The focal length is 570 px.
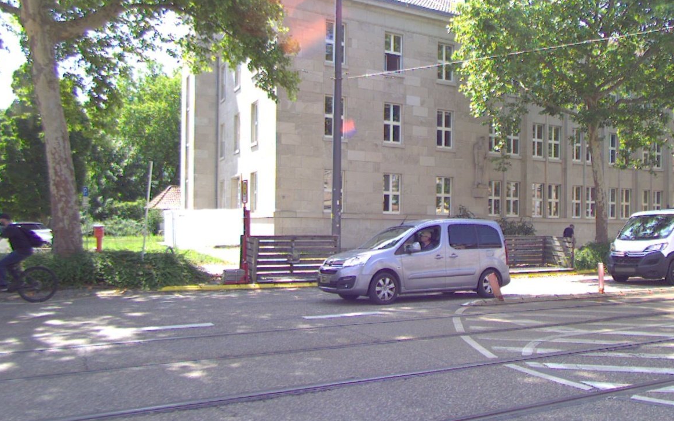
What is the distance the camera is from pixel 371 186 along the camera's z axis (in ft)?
94.7

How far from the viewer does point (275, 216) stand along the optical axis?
26.8 metres

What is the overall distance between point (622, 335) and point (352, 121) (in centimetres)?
2195

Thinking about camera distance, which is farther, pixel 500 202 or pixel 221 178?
pixel 221 178

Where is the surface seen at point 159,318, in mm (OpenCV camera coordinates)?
(-2736, 1617, 9150)

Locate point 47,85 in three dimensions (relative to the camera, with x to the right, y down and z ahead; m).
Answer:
(-7.00, -2.91, 14.69)

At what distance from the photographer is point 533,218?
33.2 metres

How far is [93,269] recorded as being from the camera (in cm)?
1458

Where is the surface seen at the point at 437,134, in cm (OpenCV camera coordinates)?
(633, -456, 3531)

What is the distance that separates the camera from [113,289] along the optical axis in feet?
45.9

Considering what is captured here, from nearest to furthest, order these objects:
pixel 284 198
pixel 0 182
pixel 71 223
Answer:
pixel 71 223, pixel 284 198, pixel 0 182

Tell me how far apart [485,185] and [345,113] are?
9371mm

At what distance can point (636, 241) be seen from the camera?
15.9 metres

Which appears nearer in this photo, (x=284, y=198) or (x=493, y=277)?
(x=493, y=277)

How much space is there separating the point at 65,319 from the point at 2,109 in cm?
4935

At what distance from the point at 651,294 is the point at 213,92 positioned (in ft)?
102

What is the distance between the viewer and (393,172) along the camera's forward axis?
98.1 feet

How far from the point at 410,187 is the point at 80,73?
52.2ft

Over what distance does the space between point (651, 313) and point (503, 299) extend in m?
2.82

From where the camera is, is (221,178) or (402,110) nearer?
(402,110)

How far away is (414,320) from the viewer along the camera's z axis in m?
8.83

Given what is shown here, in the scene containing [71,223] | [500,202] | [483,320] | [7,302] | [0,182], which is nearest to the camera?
[483,320]

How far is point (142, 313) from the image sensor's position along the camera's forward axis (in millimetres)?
9633
